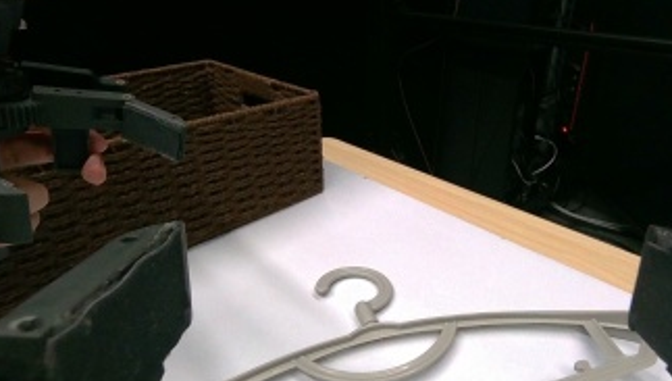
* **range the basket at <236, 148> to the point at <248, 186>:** 4.5 cm
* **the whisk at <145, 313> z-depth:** not visible
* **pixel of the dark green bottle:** can't see any dark green bottle
